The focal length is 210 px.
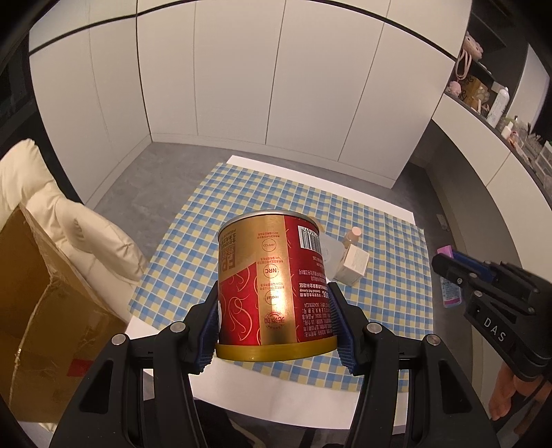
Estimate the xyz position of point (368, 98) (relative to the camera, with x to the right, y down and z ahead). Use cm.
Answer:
(49.6, -70.4, 86.1)

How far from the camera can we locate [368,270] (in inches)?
15.41

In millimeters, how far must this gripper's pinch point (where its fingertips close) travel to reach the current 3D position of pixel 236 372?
225

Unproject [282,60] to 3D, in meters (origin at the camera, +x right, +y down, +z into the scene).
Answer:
(0.042, -0.861, 0.793)

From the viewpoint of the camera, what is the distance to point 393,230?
46.4 centimetres

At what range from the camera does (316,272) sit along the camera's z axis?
91 millimetres

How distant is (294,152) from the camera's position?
4.126ft

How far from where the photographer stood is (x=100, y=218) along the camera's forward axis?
0.299 m

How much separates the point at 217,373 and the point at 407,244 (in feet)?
1.588

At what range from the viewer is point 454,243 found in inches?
44.25

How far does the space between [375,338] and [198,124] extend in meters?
1.440

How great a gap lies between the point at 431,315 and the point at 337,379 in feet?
0.850

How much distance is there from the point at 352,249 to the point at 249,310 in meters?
0.311

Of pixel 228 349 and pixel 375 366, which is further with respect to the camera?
pixel 228 349

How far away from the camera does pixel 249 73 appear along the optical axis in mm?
880

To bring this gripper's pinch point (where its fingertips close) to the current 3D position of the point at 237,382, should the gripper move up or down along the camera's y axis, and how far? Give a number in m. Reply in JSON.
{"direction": "down", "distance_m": 0.186}

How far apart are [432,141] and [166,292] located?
6.999 feet

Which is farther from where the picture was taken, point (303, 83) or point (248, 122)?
point (248, 122)

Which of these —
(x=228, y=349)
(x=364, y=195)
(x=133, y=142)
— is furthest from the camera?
(x=133, y=142)

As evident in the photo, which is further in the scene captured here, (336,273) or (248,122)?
(248,122)

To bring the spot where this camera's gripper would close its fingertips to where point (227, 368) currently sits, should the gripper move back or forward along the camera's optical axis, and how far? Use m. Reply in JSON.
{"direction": "forward", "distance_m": 0.134}

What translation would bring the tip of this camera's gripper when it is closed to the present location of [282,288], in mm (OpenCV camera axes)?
(4, -13, -49)

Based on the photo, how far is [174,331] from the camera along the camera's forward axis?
72 millimetres

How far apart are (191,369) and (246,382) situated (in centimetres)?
25.7

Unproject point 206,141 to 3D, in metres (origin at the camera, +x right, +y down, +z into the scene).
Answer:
(-0.459, -0.623, 1.286)

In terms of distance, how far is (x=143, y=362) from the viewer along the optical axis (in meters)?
0.061

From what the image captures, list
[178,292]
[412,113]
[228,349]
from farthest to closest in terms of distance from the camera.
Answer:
[412,113] → [178,292] → [228,349]
